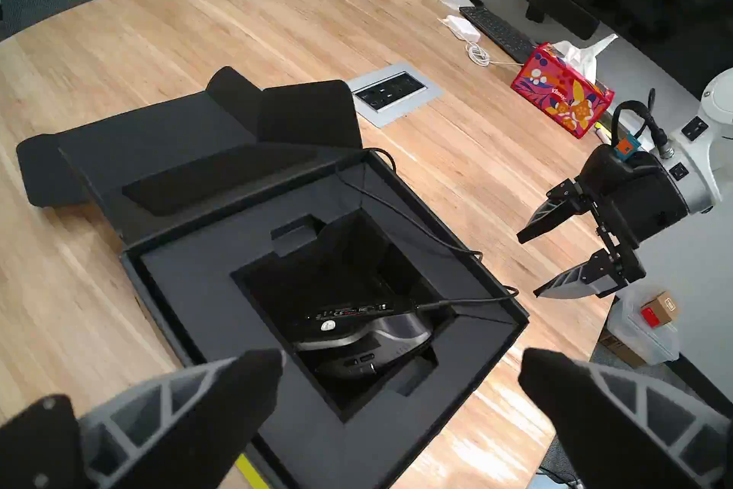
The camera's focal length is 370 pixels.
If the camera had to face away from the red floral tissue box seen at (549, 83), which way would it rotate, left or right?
left
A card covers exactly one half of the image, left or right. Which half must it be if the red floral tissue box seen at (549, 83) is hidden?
right
